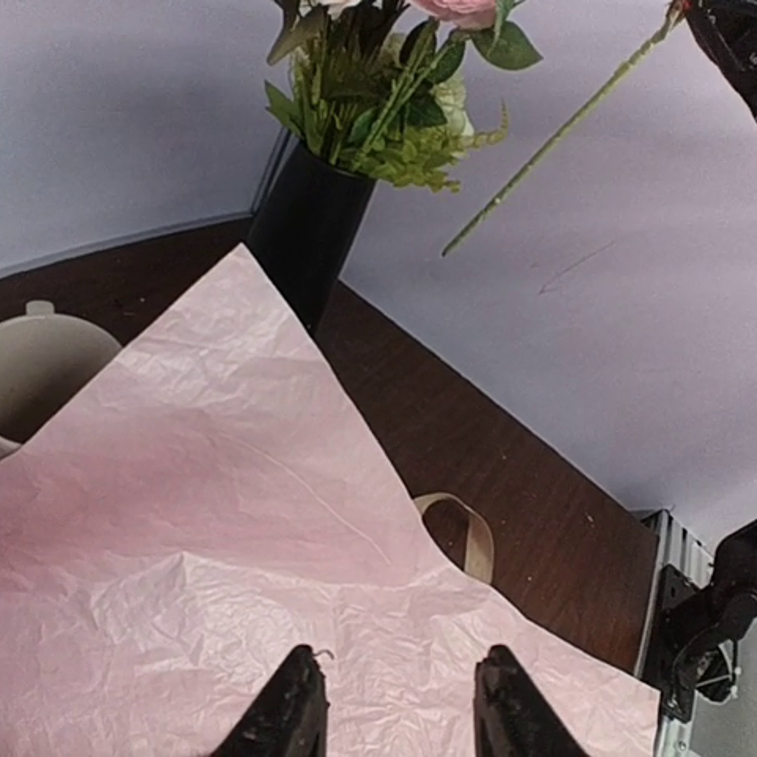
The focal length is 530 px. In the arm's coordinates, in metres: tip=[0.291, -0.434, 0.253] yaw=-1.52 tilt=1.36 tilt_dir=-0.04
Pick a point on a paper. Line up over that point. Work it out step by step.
Paper: pixel (103, 598)
Where the gripper would land: below the image
Error right in the image ≈ -0.092 m
Error up in the image ≈ 0.095 m
Image right, in the arm's axes = (cos(yaw), sin(yaw)) = (cos(-1.52), sin(-1.52)) = (0.051, -0.999)
Image up, in the arm's axes = (-sin(yaw), cos(yaw)) = (0.999, 0.051)
Move = error right × image right + error up × image up = -0.092 × (0.051, -0.999) + 0.095 × (0.999, 0.051) = (0.090, 0.097) m
Goal = tip + move = (0.291, -0.434) + (0.090, 0.097) = (0.381, -0.337) m
Length of the move = √(0.090² + 0.097²) = 0.132 m
Lined up to begin with (within 0.02 m)? 0.132 ≥ 0.02, so no
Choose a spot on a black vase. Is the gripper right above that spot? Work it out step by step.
Black vase: pixel (306, 224)
Where the gripper would land: below the image
Error right in the image ≈ -0.051 m
Error up in the image ≈ 0.347 m
Image right, in the arm's axes = (cos(yaw), sin(yaw)) = (cos(-1.52), sin(-1.52)) = (0.051, -0.999)
Image up, in the arm's axes = (-sin(yaw), cos(yaw)) = (0.999, 0.051)
Move = error right × image right + error up × image up = -0.051 × (0.051, -0.999) + 0.347 × (0.999, 0.051) = (0.344, 0.069) m
Goal = tip + move = (0.291, -0.434) + (0.344, 0.069) = (0.635, -0.365) m
Length of the move = √(0.344² + 0.069²) = 0.351 m
Lined up (within 0.02 m)? 0.351 ≥ 0.02, so no
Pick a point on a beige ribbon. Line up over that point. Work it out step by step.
Beige ribbon: pixel (478, 568)
Where the gripper would land: below the image
Error right in the image ≈ 0.182 m
Error up in the image ≈ 0.215 m
Image right, in the arm's axes = (cos(yaw), sin(yaw)) = (cos(-1.52), sin(-1.52)) = (0.051, -0.999)
Image up, in the arm's axes = (-sin(yaw), cos(yaw)) = (0.999, 0.051)
Move = error right × image right + error up × image up = 0.182 × (0.051, -0.999) + 0.215 × (0.999, 0.051) = (0.224, -0.171) m
Goal = tip + move = (0.291, -0.434) + (0.224, -0.171) = (0.515, -0.605) m
Length of the move = √(0.224² + (-0.171)²) = 0.282 m
Lined up to begin with (within 0.02 m)? 0.282 ≥ 0.02, so no
